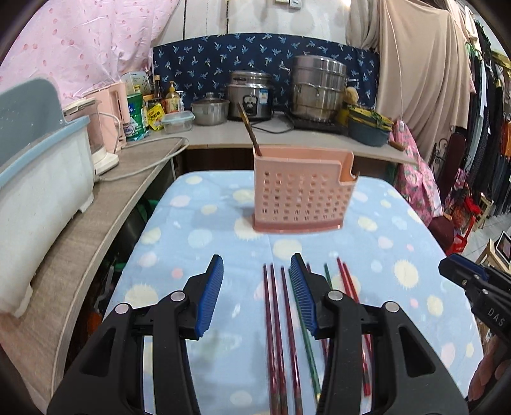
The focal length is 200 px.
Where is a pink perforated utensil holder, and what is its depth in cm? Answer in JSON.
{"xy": [304, 188], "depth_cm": 31.2}
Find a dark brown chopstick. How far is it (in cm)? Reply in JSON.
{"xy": [291, 340], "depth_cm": 20.7}
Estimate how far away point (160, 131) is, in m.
0.809
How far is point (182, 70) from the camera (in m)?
0.946
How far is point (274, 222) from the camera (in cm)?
35.6
